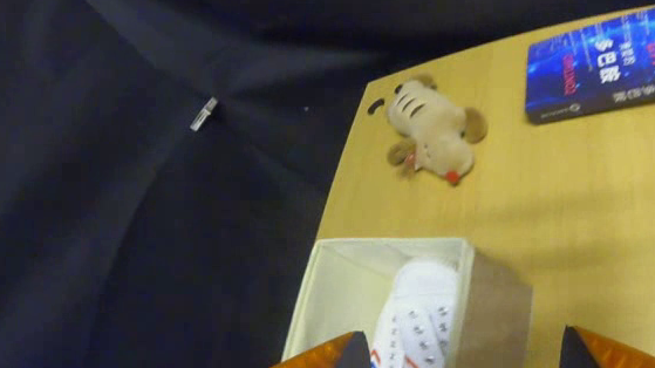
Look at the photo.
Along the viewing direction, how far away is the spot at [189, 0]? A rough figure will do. 33 inches, roughly.
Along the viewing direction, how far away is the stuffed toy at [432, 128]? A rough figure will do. 22 inches, roughly.
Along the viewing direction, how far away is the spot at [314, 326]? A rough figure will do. 16 inches, roughly.
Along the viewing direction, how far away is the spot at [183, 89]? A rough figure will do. 39 inches, roughly.
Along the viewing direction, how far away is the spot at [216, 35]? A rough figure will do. 37 inches, roughly.
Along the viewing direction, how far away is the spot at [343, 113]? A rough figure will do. 41 inches, roughly.
